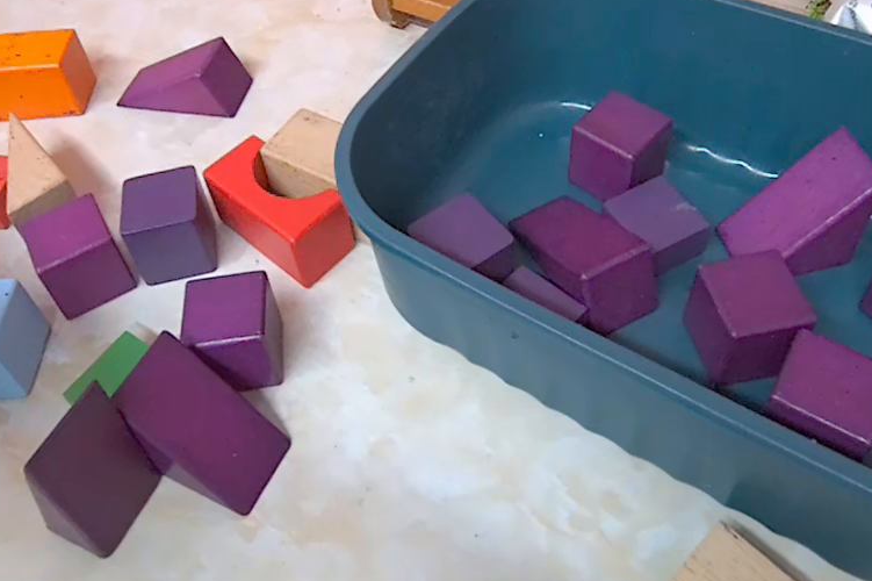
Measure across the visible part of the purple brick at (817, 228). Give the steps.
Physical size ≈ 3.8 cm
Opposite edges: (778, 178), (844, 262)
Apparent size = sqrt((844 - 778)^2 + (262 - 178)^2) = 107 px
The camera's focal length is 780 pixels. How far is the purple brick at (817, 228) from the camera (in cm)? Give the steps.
Distance = focal length * physical size / apparent size = 780 * 3.8 / 107 = 27.7 cm
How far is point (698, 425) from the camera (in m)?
0.212
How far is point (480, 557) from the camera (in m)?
0.245
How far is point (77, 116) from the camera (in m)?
0.395
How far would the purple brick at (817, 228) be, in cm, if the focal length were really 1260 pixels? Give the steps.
Distance = focal length * physical size / apparent size = 1260 * 3.8 / 107 = 44.7 cm
